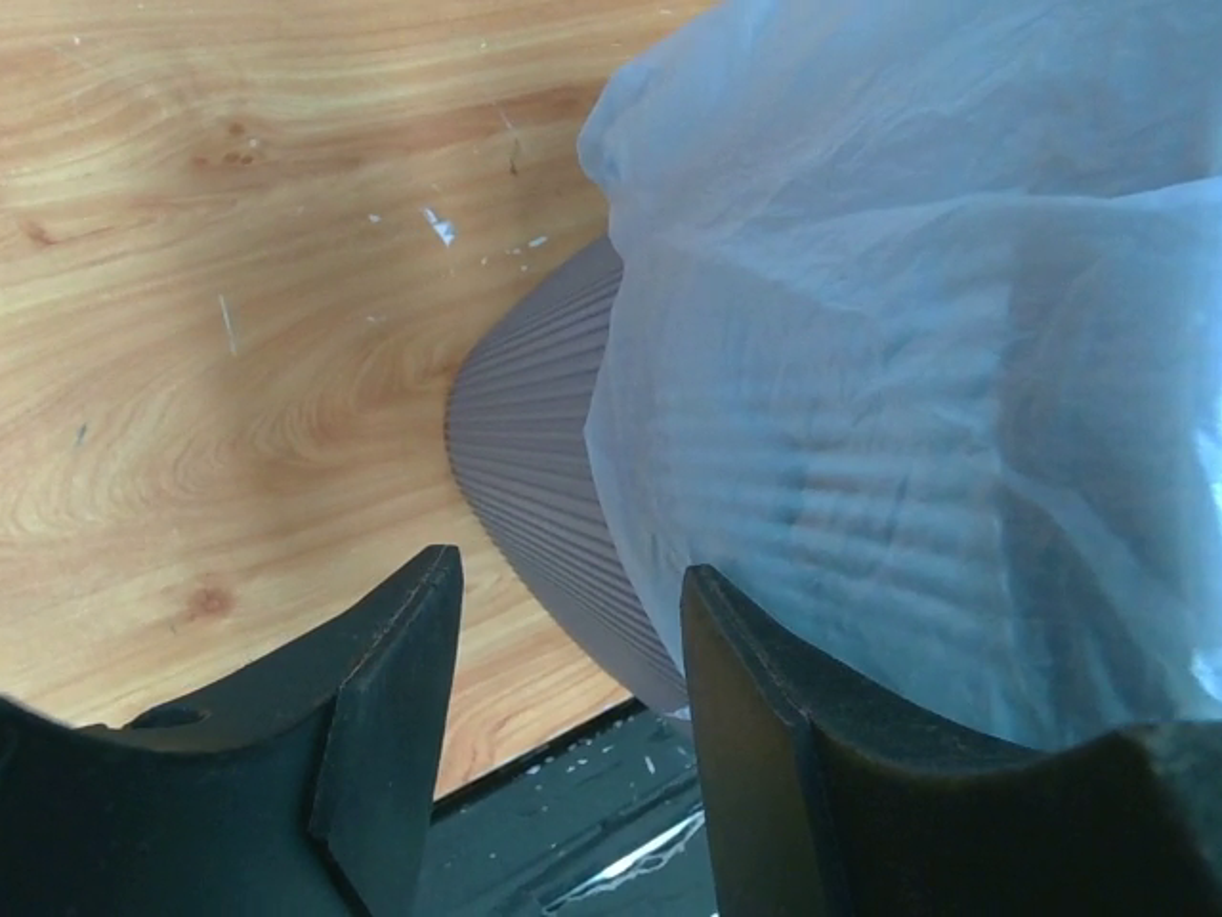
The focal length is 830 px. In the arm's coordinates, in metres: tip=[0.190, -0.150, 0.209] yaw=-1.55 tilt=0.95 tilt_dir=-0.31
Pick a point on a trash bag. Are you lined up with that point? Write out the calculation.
Trash bag: at (953, 325)
Going straight down, the gripper lands at: (365, 511)
Gap right in the picture ≈ 0.031 m
Gap up in the picture ≈ 0.038 m
Picture right, in the arm's axes = (cos(yaw), sin(yaw)) = (cos(-1.55), sin(-1.55)) = (0.021, -1.000)
Picture up, in the arm's axes = (-sin(yaw), cos(yaw)) = (1.000, 0.021)
Move = gap right × picture right + gap up × picture up = 0.031 × (0.021, -1.000) + 0.038 × (1.000, 0.021) = (0.039, -0.030) m
New position = tip + move = (0.190, -0.150) + (0.039, -0.030) = (0.229, -0.180) m
Length of the move = √(0.039² + (-0.030)²) = 0.049 m
Lined up (within 0.02 m)? 0.049 ≥ 0.02, so no
